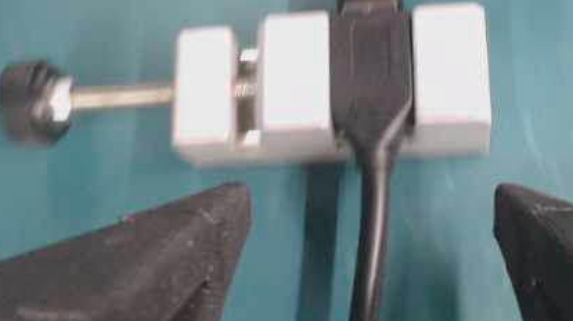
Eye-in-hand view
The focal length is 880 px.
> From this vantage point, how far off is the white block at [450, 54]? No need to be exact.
17 cm
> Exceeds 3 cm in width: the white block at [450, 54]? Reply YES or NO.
NO
